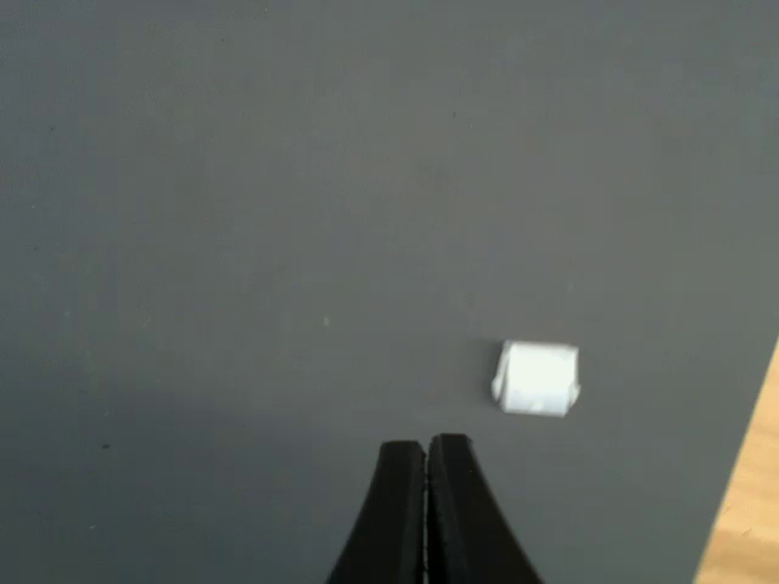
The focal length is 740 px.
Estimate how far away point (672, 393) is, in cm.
28.0
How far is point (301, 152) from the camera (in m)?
0.264
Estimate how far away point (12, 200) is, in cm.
25.4
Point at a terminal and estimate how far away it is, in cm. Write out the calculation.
Pixel: (536, 378)
Edges: (495, 375), (577, 381)
Size in pixels = √((577 - 495)² + (381 - 375)²) = 82 px
True size ≈ 2.9 cm
Depth = focal length · true size / size in pixels = 740 · 2.9 / 82 = 26.2 cm
